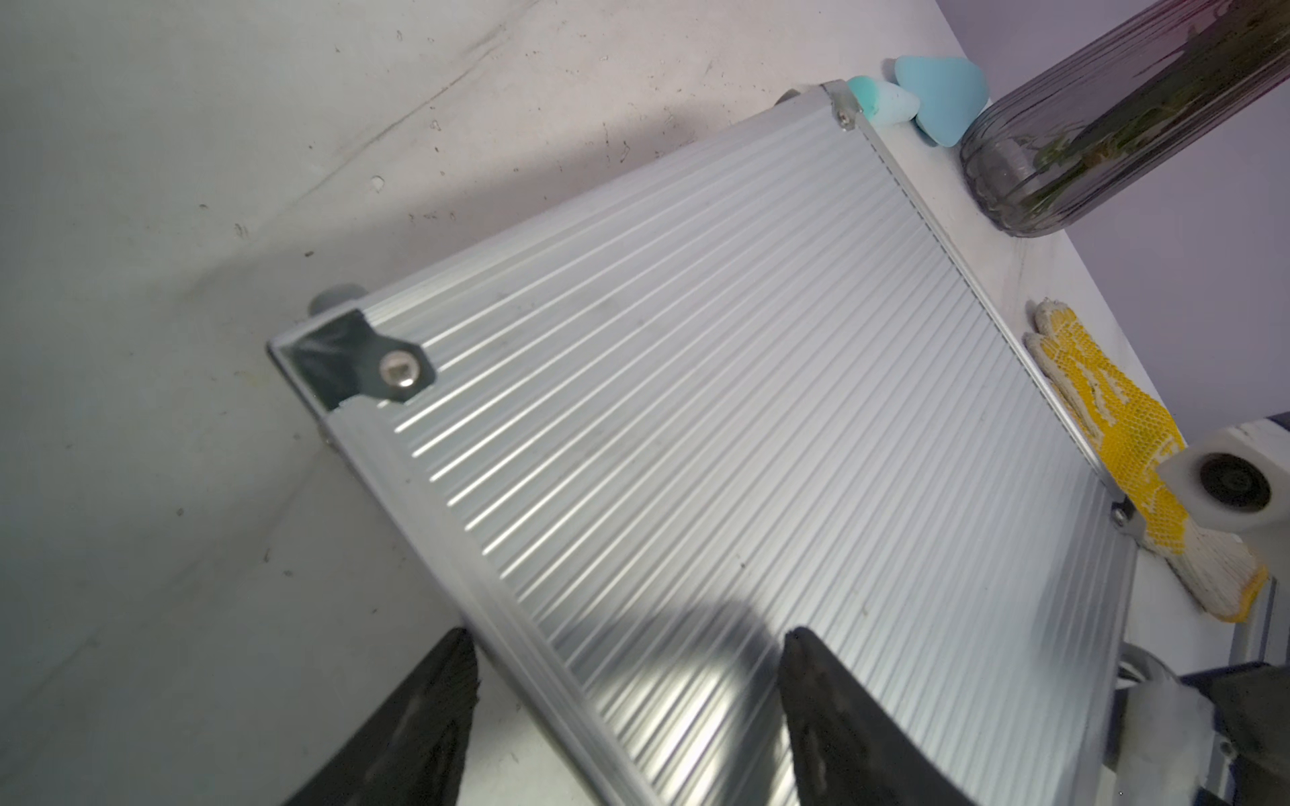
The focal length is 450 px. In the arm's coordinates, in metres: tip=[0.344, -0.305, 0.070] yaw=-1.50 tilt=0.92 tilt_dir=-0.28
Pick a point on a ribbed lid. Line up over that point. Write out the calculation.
Ribbed lid: at (697, 418)
Where the gripper would land: (636, 653)
Gap right in the image ≈ 0.009 m
Gap up in the image ≈ 0.045 m
Image right, in the arm's axes = (cos(yaw), sin(yaw)) = (cos(-1.50), sin(-1.50)) = (0.071, -0.997)
Image up, in the arm's axes = (-sin(yaw), cos(yaw)) = (0.997, 0.071)
Move = gap right · image right + gap up · image up = 0.009 · (0.071, -0.997) + 0.045 · (0.997, 0.071) = (0.046, -0.006) m
Goal = tip + move = (0.344, -0.305) + (0.046, -0.006) = (0.390, -0.311) m
Length of the move = √(0.046² + (-0.006)²) = 0.046 m
Lined up already (within 0.02 m)? 0.046 ≥ 0.02, so no
